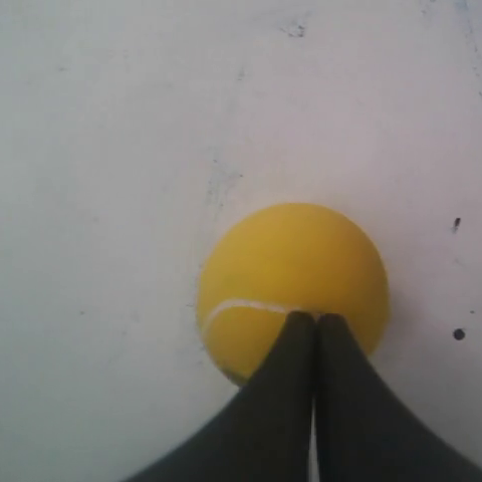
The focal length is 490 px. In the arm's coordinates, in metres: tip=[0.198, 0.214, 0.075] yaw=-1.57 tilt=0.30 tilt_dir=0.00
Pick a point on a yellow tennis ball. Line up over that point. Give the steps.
Yellow tennis ball: pixel (293, 256)
Going straight down, the gripper lands at: (310, 295)
Error right in the picture ≈ -0.006 m
Error up in the picture ≈ 0.021 m
Picture right, in the arm's axes = (cos(yaw), sin(yaw)) = (cos(-1.57), sin(-1.57)) = (0.001, -1.000)
Picture up, in the arm's axes = (-sin(yaw), cos(yaw)) = (1.000, 0.001)
Move = error right * picture right + error up * picture up = -0.006 * (0.001, -1.000) + 0.021 * (1.000, 0.001) = (0.021, 0.006) m
New position = tip + move = (0.198, 0.214) + (0.021, 0.006) = (0.219, 0.220) m
Distance to move = sqrt(0.021^2 + 0.006^2) = 0.022 m
Already lined up (within 0.02 m)? 0.022 >= 0.02, so no
